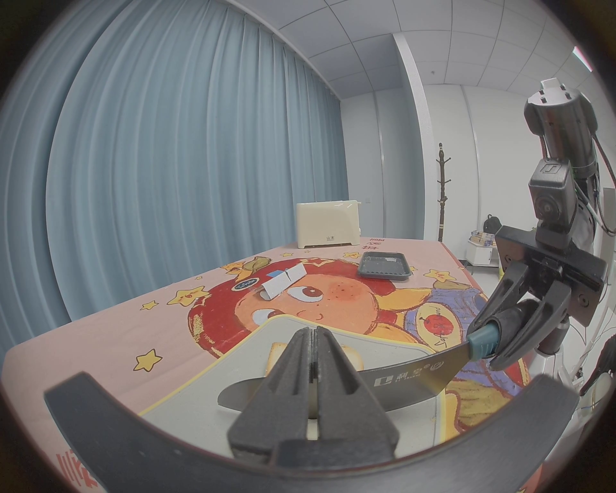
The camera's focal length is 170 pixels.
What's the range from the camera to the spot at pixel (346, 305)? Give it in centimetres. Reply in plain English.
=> Its depth is about 23 centimetres.
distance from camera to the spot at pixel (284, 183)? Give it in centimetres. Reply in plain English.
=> The spot at pixel (284, 183) sits about 131 centimetres away.
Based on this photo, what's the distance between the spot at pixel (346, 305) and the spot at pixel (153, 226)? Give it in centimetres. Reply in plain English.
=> Approximately 85 centimetres.
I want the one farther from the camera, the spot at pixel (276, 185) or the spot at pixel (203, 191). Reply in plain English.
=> The spot at pixel (276, 185) is more distant.
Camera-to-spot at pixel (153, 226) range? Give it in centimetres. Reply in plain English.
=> Depth: 59 centimetres.
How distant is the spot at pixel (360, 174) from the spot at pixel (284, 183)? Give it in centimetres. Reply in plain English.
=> That's roughly 179 centimetres.
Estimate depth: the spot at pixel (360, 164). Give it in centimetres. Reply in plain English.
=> I'd say 252 centimetres.
